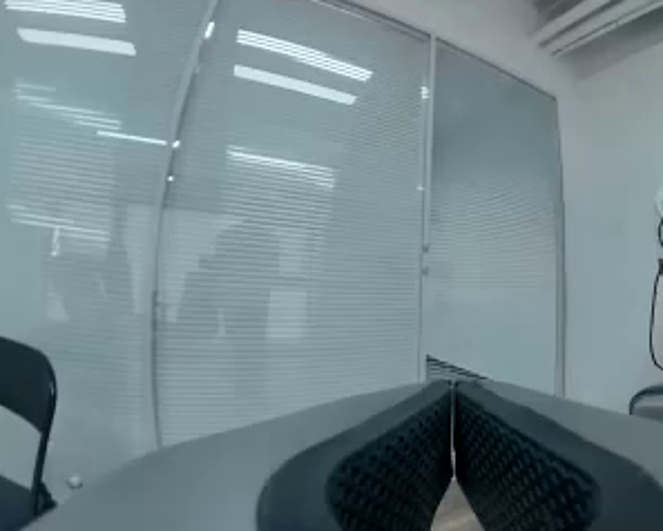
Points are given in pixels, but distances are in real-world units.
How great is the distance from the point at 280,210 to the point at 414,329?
851mm

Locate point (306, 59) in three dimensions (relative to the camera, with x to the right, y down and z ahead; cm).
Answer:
(-17.1, -98.0, 149.8)

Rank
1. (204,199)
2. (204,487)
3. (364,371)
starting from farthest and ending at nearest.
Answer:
1. (364,371)
2. (204,199)
3. (204,487)

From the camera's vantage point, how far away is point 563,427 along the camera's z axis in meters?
0.069

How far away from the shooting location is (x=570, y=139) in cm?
195.6

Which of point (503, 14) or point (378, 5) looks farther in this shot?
point (503, 14)

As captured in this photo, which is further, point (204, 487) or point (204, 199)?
point (204, 199)

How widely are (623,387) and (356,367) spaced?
1.772 meters

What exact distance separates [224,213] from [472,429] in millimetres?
1447

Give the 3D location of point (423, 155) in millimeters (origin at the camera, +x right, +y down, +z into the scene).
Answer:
(462, -585, 1670)

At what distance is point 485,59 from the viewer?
5.722 ft

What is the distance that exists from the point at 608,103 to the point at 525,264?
1461 mm

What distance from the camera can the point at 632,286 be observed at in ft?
5.268

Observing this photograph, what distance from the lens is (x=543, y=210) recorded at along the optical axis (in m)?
1.928

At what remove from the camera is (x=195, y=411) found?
4.606ft

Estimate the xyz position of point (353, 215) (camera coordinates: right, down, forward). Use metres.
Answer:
(0.098, -0.233, 1.581)

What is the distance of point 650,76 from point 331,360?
2764mm

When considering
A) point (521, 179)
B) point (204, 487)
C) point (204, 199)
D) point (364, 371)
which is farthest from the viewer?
point (521, 179)

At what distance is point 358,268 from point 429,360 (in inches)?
23.91

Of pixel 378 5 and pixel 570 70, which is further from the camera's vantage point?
pixel 570 70

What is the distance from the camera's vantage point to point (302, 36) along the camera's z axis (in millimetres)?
1486

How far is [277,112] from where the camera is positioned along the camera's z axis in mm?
1475

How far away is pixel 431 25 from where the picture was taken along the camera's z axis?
1.642 m
